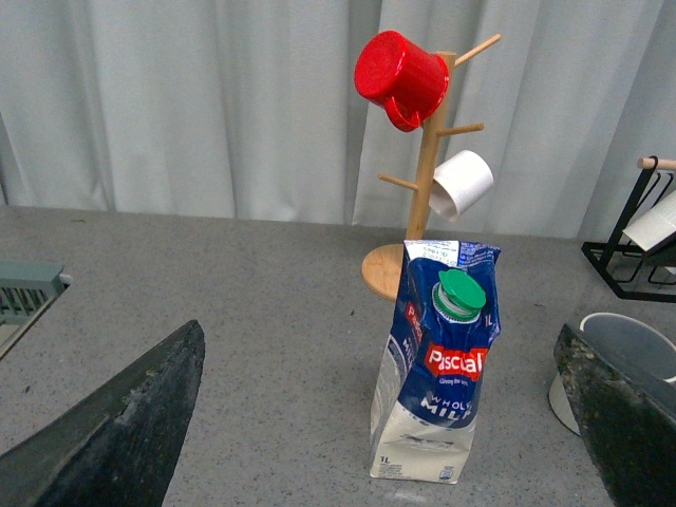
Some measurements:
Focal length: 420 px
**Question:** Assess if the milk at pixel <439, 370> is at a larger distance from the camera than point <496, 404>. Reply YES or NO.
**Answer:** NO

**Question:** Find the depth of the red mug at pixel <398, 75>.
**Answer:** 38.6 cm

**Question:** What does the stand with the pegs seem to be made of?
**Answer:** Light-coloured wood

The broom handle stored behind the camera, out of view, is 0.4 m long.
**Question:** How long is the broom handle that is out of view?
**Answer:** The broom handle is 0.4 m long.

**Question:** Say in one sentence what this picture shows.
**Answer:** The picture shows a gripper's view of a grey tabletop with a carton of milk, several mugs and a black rack in front of a light curtain.

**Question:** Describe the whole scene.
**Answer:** A blue and white milk carton with a green cap stands on a speckled grey surface, in front of a stand holding a red mug and a white one. On the right are another white cup and a black rack, and a grey-green object is partly visible at the left edge. A pale curtain hangs behind everything, and two dark gripper fingers reach in from the lower corners.

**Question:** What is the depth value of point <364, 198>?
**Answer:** 68.1 cm

